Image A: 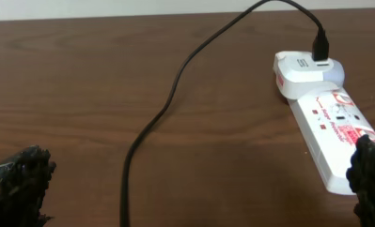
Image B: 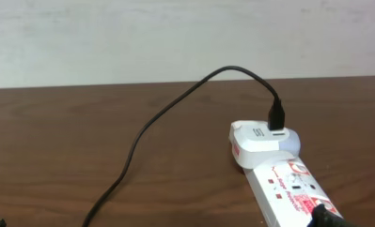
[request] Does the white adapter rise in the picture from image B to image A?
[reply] Yes.
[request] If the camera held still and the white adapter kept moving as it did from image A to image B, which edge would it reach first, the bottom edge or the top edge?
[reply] The bottom edge.
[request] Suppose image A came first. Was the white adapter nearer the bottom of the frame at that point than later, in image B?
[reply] No.
